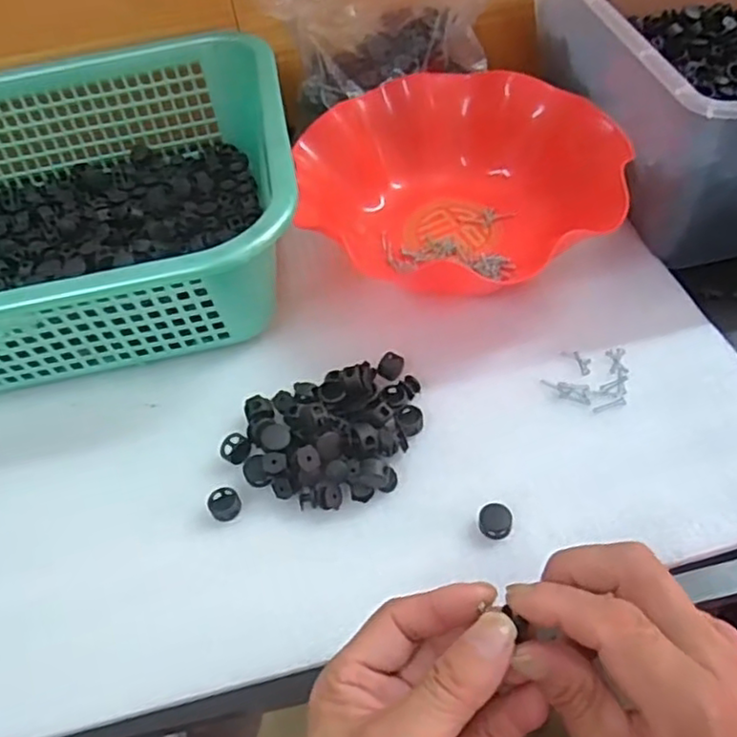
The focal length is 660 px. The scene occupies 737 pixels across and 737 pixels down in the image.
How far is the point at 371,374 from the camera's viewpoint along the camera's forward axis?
0.416 m

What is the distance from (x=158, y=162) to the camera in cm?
58.0

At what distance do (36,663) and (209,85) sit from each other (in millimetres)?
451

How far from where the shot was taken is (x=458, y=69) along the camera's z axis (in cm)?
52.3

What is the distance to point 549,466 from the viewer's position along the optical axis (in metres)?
0.373

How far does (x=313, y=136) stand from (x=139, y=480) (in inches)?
10.97

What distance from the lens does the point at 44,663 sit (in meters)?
0.334

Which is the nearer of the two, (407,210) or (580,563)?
(580,563)

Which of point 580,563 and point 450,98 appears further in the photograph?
point 450,98

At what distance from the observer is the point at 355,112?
0.511m

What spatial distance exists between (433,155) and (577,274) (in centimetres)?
15.5

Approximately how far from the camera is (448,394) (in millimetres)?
405

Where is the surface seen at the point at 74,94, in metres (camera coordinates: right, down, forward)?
(-0.248, -0.232, 0.557)

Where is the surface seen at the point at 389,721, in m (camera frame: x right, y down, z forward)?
(0.007, 0.123, 0.230)

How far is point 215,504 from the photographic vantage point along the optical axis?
36.7cm

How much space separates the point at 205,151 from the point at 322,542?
385 mm

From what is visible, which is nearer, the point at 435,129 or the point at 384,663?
the point at 384,663

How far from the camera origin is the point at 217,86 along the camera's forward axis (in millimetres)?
559

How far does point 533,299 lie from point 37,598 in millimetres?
349

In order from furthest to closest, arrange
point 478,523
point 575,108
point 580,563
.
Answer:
point 575,108, point 478,523, point 580,563

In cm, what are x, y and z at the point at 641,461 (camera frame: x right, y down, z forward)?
(15.1, 5.2, 36.5)

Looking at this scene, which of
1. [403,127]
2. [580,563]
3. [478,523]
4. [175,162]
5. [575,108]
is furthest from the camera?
[175,162]

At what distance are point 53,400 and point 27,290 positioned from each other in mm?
93
